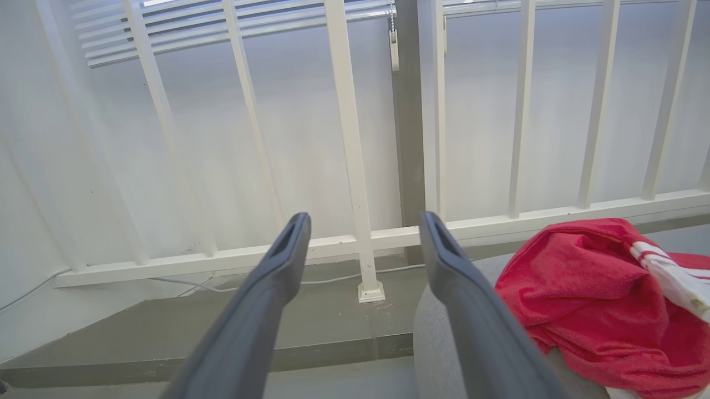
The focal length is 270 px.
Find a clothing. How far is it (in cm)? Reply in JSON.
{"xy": [580, 292], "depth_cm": 21.1}
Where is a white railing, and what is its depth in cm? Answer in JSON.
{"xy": [657, 206], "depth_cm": 65.9}
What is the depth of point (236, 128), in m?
0.841
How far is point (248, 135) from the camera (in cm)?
84.4
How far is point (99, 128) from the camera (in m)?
0.718
